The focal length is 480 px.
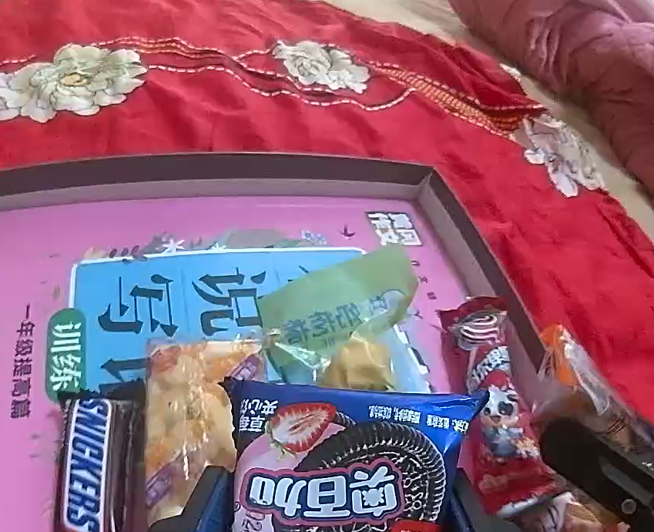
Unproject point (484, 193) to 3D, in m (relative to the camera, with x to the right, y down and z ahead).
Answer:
(0.121, -0.059, 0.356)

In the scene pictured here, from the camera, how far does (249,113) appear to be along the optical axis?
34.3 cm

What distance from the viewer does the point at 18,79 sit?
32.4cm

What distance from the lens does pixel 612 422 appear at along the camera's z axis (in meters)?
0.133

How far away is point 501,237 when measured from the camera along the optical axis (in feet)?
1.046

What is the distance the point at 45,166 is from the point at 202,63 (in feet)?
0.646

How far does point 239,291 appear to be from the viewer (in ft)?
0.794

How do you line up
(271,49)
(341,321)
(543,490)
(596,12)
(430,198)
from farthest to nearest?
(596,12) > (271,49) > (430,198) > (341,321) > (543,490)

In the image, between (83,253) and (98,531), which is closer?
(98,531)

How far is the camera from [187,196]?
28.1 centimetres

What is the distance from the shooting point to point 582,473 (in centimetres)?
12.7

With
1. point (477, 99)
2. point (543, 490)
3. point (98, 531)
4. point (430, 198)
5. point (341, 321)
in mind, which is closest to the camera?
point (98, 531)

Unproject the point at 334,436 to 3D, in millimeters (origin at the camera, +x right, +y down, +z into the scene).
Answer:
(2, 39, 105)

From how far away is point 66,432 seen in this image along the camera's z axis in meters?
0.153

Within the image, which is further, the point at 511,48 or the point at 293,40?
the point at 511,48

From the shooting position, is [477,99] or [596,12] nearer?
[477,99]

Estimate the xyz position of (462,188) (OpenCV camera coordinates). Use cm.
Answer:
(10.5, -6.3, 36.3)

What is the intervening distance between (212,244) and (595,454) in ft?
0.701

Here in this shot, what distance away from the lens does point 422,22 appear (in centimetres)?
69.7

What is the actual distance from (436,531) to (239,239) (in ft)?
0.677

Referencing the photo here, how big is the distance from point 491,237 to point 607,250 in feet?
0.540

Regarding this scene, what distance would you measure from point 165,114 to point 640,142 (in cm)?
62.0

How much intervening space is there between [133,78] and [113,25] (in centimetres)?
13.0
